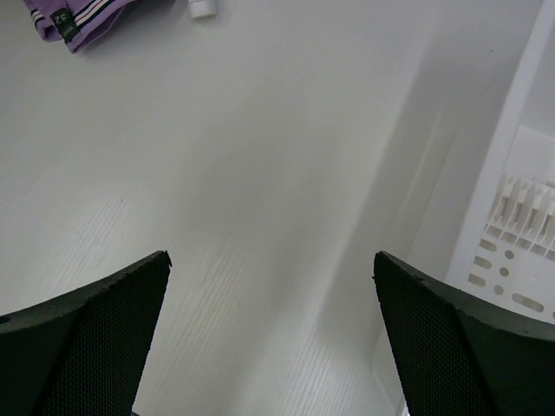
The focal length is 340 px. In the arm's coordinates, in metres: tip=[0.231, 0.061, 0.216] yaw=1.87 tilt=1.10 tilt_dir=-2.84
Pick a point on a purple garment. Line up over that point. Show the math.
Purple garment: at (95, 16)
Spot straight below the gripper: (274, 276)
Error right in the picture: about -0.194 m
Error up in the picture: about 0.273 m
Picture right, in the arm's axes = (cos(yaw), sin(yaw)) = (cos(1.87), sin(1.87)) = (-0.295, 0.956)
Picture up, in the arm's axes = (-sin(yaw), cos(yaw)) = (-0.956, -0.295)
Move = error right * picture right + error up * picture up = -0.194 * (-0.295, 0.956) + 0.273 * (-0.956, -0.295) = (-0.204, -0.266) m
Goal = tip + move = (0.231, 0.061) + (-0.204, -0.266) = (0.027, -0.205) m
Distance to move = sqrt((-0.204)^2 + (-0.266)^2) = 0.335 m
Lined up already (within 0.02 m)? 0.335 >= 0.02, so no
